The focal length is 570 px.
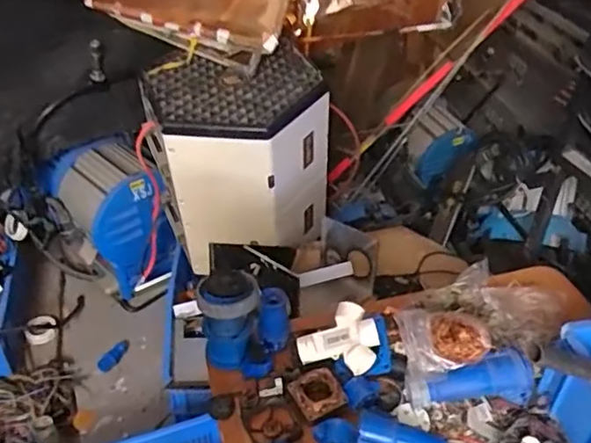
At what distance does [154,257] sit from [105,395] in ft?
1.578

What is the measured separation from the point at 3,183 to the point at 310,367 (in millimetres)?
1227

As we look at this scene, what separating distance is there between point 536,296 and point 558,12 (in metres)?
1.365

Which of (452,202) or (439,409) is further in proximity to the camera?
(452,202)

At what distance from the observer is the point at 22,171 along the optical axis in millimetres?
1839

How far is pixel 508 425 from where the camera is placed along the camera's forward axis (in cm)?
96.1

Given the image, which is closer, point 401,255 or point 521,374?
point 521,374

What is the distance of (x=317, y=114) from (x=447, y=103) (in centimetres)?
128.6

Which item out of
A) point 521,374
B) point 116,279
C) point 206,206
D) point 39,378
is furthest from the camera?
point 116,279

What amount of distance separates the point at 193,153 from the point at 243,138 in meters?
0.139

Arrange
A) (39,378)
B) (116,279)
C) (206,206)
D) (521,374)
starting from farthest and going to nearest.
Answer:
(116,279), (39,378), (206,206), (521,374)

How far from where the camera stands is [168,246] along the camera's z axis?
1.956m

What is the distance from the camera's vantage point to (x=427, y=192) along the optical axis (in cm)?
235.2

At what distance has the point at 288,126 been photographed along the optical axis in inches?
57.10

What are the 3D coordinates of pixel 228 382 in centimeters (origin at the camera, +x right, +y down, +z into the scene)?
(-12.6, 30.3, 106.4)

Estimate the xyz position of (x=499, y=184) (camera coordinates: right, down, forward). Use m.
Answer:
(0.671, -0.123, 1.867)

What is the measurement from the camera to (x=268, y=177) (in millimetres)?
1488

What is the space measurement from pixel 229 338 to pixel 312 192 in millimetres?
802

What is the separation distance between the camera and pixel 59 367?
186.4cm

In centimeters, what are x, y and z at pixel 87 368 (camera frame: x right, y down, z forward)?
(-70.6, 50.0, 192.3)

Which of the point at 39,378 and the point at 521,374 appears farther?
the point at 39,378

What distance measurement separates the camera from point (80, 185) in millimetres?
2007

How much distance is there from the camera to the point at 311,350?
1.019m
